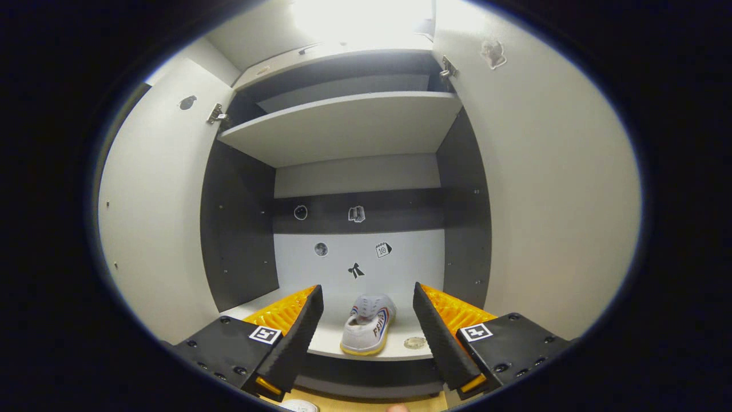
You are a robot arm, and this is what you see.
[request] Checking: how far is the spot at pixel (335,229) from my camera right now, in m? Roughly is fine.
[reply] 0.46
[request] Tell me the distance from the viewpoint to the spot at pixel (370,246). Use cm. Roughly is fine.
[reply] 45
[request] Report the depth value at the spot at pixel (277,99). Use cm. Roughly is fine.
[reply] 35
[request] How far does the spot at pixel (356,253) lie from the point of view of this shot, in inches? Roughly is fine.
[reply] 18
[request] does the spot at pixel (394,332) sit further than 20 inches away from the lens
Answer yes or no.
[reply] no
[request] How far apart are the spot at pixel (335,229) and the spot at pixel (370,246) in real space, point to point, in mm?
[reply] 102
